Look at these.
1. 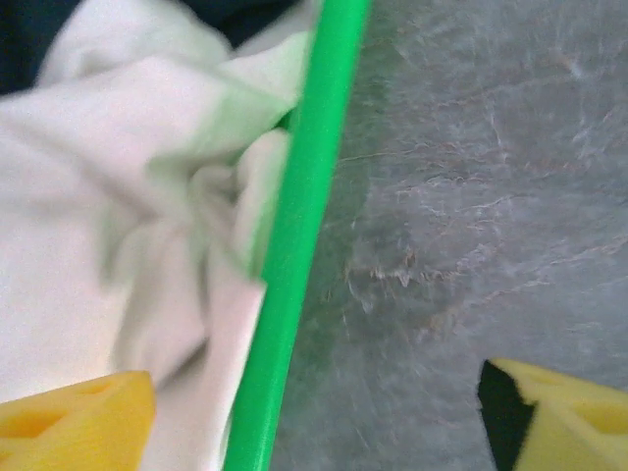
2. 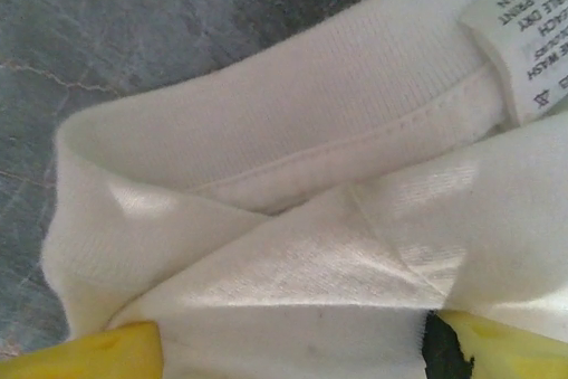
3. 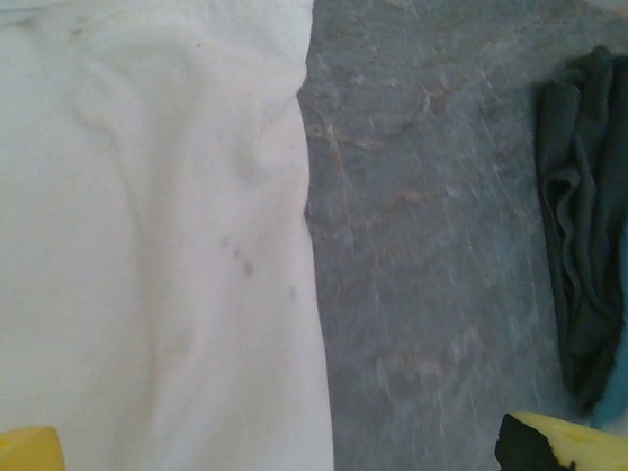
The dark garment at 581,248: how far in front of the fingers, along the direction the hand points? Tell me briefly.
Looks like 185 millimetres.
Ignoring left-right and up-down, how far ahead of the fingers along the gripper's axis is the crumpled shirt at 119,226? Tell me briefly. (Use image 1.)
Around 67 millimetres forward.
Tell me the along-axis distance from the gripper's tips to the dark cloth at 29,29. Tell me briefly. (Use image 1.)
Approx. 142 millimetres.
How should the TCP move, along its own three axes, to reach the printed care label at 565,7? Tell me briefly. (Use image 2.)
Approximately 45 millimetres right, 65 millimetres up and 7 millimetres forward.
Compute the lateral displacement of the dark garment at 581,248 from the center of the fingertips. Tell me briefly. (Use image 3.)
Best guess: 188 millimetres right.
